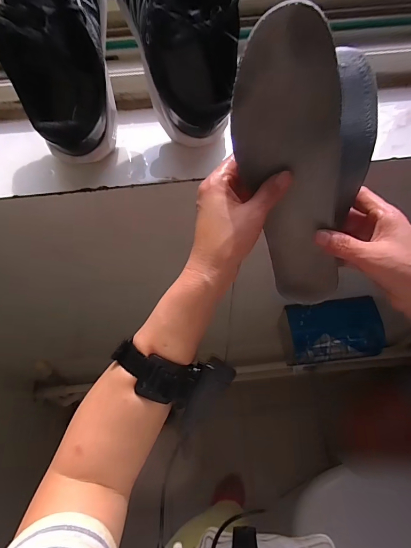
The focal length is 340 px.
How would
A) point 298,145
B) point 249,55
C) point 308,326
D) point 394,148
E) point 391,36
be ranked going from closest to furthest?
point 249,55
point 298,145
point 394,148
point 391,36
point 308,326

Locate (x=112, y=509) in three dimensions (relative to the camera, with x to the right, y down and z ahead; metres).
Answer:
(-0.075, 0.192, 0.267)

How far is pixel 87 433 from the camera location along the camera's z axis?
27.2 cm

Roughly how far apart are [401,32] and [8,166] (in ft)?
1.932

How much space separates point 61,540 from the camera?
0.216m

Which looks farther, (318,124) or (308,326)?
(308,326)

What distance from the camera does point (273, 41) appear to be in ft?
0.848

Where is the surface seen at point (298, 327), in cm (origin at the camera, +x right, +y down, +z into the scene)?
(20.6, 12.0, 75.1)

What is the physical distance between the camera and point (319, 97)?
0.908 ft

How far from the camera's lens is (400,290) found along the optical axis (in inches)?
11.44

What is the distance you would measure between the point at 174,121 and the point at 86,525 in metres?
0.395

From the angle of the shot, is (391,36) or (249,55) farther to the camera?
(391,36)

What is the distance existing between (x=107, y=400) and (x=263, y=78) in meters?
0.290

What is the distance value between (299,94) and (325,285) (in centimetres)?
18.1

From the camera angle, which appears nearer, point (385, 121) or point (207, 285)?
point (207, 285)

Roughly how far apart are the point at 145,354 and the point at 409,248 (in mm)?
240

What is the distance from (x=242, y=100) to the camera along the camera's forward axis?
28.5 centimetres

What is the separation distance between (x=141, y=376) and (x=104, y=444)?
5.9 centimetres

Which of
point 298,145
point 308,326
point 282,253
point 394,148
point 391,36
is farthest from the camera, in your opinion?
point 308,326

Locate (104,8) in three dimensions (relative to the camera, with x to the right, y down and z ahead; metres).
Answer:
(-0.113, -0.296, 0.392)

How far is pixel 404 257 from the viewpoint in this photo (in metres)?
0.284

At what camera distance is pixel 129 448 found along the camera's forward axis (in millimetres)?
281

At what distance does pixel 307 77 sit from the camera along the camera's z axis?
0.888 feet
